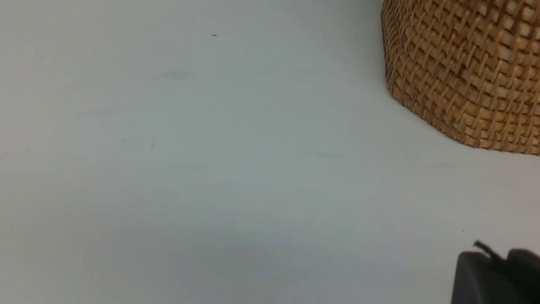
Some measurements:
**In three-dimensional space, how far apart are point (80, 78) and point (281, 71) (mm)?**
approximately 113mm

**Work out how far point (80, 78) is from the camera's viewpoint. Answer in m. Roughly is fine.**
approximately 0.30m

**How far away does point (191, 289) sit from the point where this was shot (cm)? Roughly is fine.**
approximately 22cm

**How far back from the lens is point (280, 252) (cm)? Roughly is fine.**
approximately 23cm

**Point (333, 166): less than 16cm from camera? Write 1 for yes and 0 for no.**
0

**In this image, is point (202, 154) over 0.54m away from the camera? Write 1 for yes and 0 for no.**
0

